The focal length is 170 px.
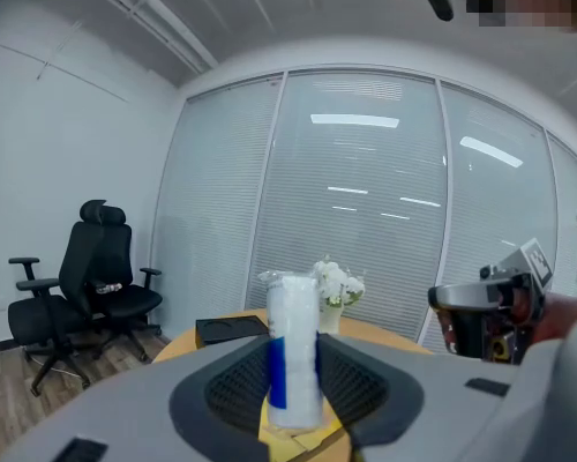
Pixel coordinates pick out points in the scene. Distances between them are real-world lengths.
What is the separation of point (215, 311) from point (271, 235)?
0.71 meters

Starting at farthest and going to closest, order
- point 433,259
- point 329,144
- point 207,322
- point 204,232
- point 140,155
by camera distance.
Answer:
point 140,155, point 204,232, point 329,144, point 433,259, point 207,322

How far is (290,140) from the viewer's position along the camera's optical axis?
1.07 m

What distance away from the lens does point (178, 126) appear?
143.0 cm

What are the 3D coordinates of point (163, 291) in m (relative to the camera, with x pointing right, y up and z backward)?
(-1.138, -0.524, -1.312)

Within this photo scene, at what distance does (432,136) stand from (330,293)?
1.13 meters

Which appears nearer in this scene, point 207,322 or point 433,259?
point 207,322

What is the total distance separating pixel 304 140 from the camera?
1047mm

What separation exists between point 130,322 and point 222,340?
5.062 ft

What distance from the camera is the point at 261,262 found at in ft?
3.45

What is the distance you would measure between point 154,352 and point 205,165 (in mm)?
1543

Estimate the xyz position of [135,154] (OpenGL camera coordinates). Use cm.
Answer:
(-142.5, 76.6, -128.2)

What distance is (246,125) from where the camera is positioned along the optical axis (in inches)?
46.72

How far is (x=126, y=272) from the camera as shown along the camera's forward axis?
1.22 meters

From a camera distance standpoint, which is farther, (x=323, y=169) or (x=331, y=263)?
(x=323, y=169)

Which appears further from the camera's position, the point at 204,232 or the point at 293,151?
the point at 204,232

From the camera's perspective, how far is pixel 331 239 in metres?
0.94

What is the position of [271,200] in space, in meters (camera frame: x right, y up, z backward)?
(-0.102, 0.190, -1.069)

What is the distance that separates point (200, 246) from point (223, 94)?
1342 mm

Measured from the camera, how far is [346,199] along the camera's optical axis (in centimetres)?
94.1

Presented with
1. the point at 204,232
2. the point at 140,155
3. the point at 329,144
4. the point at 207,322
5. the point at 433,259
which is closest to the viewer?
the point at 207,322

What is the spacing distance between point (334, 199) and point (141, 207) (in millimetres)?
1758

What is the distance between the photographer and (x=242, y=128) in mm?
1192
